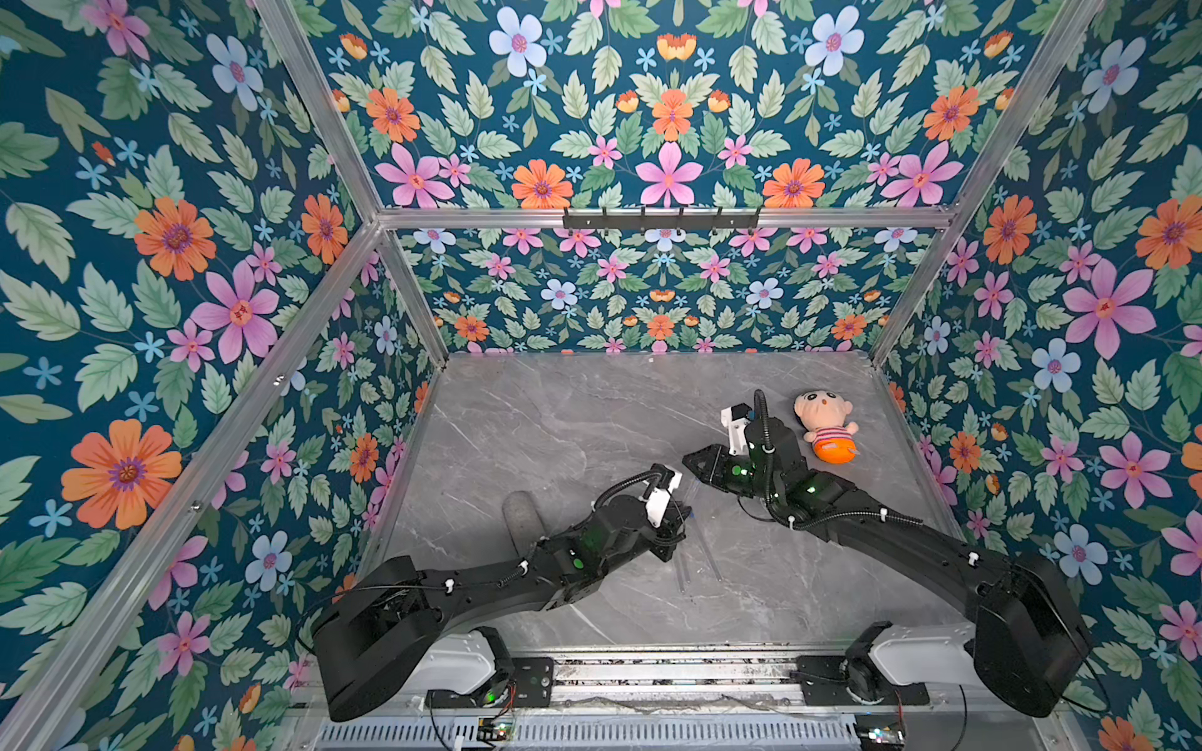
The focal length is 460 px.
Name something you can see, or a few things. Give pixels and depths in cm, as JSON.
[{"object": "metal hook rail", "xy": [571, 223], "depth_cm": 93.7}, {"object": "plush doll orange pants", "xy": [832, 450], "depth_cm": 97.5}, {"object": "grey oval stone", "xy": [522, 517], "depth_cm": 91.0}]
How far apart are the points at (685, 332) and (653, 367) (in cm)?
13.0
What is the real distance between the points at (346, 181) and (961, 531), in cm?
142.4
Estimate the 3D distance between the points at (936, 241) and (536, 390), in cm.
97.5
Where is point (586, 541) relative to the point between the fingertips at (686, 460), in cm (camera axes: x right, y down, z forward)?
-15.8, 8.8, -18.1
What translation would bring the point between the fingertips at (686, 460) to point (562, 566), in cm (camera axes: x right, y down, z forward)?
-18.6, 10.9, -21.8
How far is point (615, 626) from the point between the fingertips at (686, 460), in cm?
31.9
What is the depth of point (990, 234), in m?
0.89
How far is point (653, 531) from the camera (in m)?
0.70
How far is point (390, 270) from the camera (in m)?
1.03
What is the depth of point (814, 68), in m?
0.76
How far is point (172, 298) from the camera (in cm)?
56.1
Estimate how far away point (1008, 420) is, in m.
0.85
